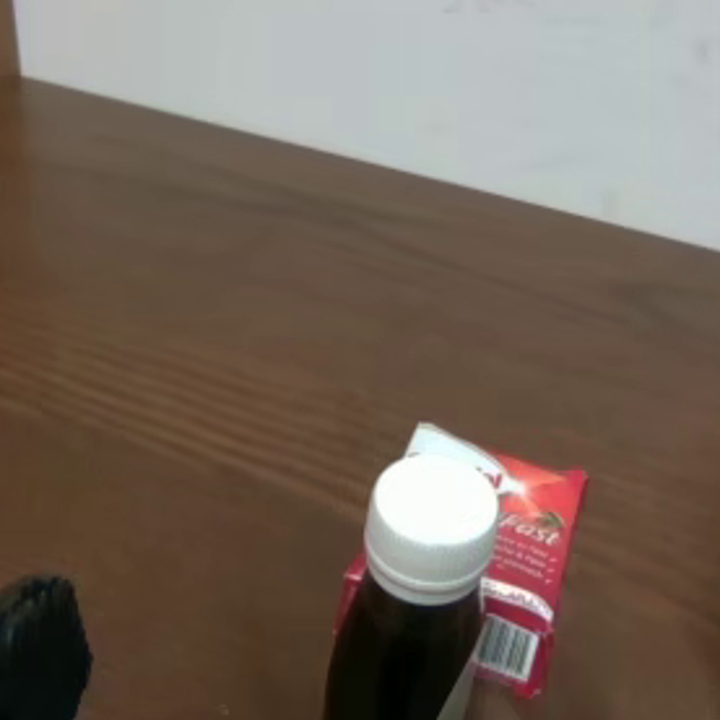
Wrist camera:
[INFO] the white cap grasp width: 0.028 meters
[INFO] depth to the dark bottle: 0.192 meters
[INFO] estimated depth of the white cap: 0.187 meters
